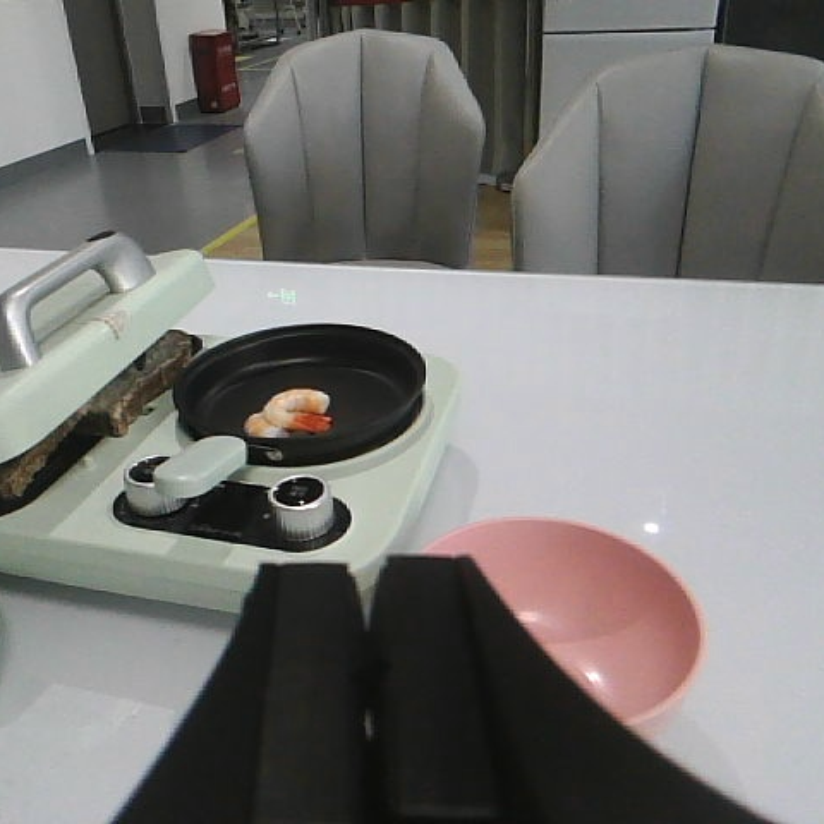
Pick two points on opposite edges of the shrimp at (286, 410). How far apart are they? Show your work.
Real size ≈ 4.0 cm
Edges: (263, 410), (327, 410)
Size in the image = 327 − 263 = 64 px
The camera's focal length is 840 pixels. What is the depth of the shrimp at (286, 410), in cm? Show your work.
Depth = focal length × real size / size in the image = 840 × 4.0 / 64 = 52.5 cm
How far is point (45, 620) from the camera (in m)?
0.471
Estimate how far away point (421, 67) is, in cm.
171.5
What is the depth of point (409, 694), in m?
0.084
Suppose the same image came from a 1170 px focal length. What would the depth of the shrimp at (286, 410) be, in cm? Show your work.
Depth = focal length × real size / size in the image = 1170 × 4.0 / 64 = 73.1 cm
